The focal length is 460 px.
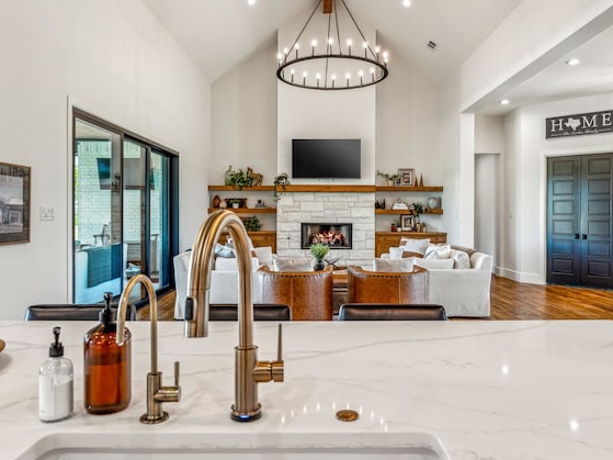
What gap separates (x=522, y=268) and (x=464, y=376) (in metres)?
7.61

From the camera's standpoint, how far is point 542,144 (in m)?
7.57

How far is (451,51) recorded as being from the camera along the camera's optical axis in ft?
23.0

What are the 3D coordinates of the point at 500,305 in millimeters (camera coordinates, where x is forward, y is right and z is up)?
(5810, 2511, -979)

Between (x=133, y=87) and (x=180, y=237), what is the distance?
2496 millimetres

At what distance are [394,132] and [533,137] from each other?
245 centimetres

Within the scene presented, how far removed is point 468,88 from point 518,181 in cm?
204

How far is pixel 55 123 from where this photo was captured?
12.3 ft

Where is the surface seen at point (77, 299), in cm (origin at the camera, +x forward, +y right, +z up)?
(426, -211, -64)

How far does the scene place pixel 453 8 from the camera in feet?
19.1

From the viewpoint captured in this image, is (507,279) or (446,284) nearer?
(446,284)

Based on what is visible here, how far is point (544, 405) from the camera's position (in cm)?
86

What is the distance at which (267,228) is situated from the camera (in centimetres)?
865

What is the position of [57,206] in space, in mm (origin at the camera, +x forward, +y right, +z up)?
(3817, -2048, 189)

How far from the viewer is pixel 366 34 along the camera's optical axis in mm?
8229

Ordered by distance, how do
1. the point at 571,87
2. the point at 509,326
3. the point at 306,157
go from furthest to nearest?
the point at 306,157 → the point at 571,87 → the point at 509,326

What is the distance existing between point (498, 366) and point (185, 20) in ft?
20.4

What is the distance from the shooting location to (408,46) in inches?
313

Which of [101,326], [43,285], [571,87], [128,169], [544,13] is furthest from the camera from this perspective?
[571,87]

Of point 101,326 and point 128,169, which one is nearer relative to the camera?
point 101,326

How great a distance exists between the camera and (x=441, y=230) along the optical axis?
27.7ft

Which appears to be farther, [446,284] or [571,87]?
[571,87]

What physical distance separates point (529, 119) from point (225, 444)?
8234 millimetres
